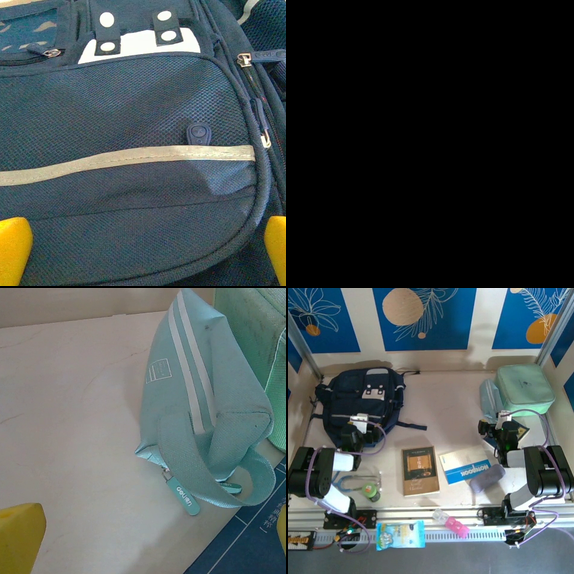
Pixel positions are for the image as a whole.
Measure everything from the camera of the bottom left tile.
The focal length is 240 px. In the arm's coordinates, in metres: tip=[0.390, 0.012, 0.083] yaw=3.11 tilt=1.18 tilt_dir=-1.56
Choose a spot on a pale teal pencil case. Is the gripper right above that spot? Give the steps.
Pale teal pencil case: pixel (201, 408)
Spot straight below the gripper: (170, 559)
Gap right in the picture ≈ 0.027 m
Gap up in the picture ≈ 0.095 m
Picture right, in the arm's axes = (cos(yaw), sin(yaw)) = (cos(3.11), sin(3.11)) = (-1.000, 0.032)
Picture up, in the arm's axes = (-sin(yaw), cos(yaw)) = (-0.032, -1.000)
Move = gap right × picture right + gap up × picture up = 0.027 × (-1.000, 0.032) + 0.095 × (-0.032, -1.000) = (-0.030, -0.094) m
Target = tip + move = (0.390, 0.012) + (-0.030, -0.094) = (0.360, -0.082) m
Distance to move = √((-0.030)² + (-0.094)²) = 0.099 m
Lined up (within 0.02 m)? 0.099 ≥ 0.02, so no
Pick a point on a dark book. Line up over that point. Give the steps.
Dark book: pixel (267, 540)
Spot straight below the gripper: (170, 559)
Gap right in the picture ≈ 0.059 m
Gap up in the picture ≈ 0.008 m
Picture right, in the arm's axes = (cos(yaw), sin(yaw)) = (cos(3.11), sin(3.11)) = (-1.000, 0.032)
Picture up, in the arm's axes = (-sin(yaw), cos(yaw)) = (-0.032, -1.000)
Move = gap right × picture right + gap up × picture up = 0.059 × (-1.000, 0.032) + 0.008 × (-0.032, -1.000) = (-0.059, -0.006) m
Target = tip + move = (0.390, 0.012) + (-0.059, -0.006) = (0.331, 0.006) m
Distance to move = √((-0.059)² + (-0.006)²) = 0.059 m
Lined up before the move (within 0.02 m)? 0.059 ≥ 0.02, so no
